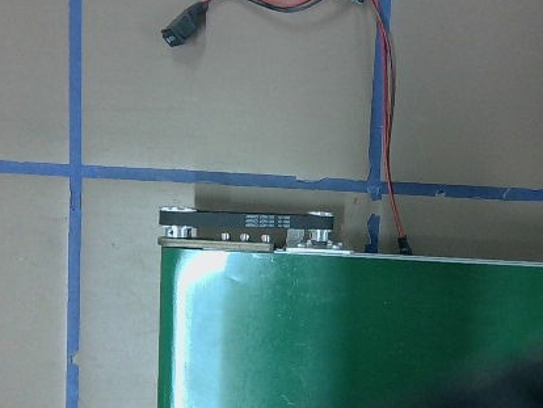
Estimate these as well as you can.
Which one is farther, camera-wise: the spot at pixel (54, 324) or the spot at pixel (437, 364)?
spot at pixel (54, 324)
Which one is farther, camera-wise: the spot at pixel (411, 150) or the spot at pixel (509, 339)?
spot at pixel (411, 150)
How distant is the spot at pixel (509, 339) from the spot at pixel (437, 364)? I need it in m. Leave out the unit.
0.052
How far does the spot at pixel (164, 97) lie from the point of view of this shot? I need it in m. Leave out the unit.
0.492
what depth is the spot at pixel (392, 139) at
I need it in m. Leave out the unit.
0.479
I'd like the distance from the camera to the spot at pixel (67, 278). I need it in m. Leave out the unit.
0.506
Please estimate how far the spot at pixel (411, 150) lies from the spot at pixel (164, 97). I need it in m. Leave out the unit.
0.198
